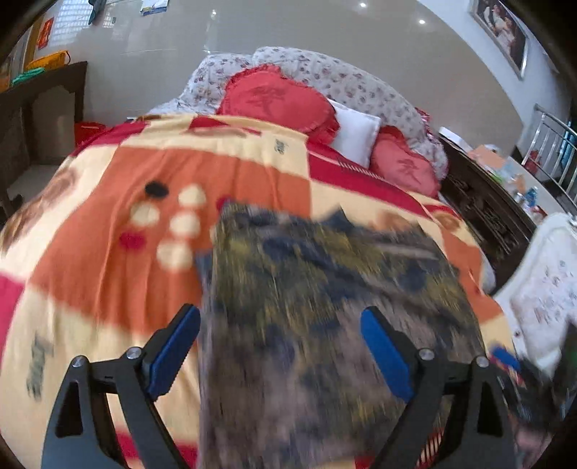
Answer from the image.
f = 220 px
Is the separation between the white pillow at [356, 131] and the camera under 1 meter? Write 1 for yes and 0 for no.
1
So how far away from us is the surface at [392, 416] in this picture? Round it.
about 0.14 meters
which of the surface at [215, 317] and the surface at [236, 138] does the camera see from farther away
the surface at [236, 138]
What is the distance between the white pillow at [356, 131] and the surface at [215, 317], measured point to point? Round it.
about 0.83 meters
